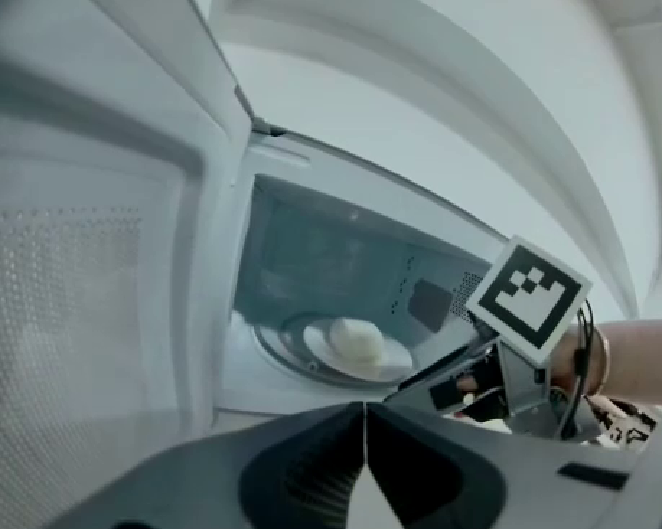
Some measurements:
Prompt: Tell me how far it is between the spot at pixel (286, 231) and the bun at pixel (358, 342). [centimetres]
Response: 24.1 cm

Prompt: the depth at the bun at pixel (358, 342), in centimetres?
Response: 24.6 cm

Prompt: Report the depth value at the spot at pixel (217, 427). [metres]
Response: 0.163 m

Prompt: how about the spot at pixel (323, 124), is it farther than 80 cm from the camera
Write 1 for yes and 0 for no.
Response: 0

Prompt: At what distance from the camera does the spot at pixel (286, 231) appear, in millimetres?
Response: 395 mm

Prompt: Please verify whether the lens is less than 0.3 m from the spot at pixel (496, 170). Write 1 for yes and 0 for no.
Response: 0

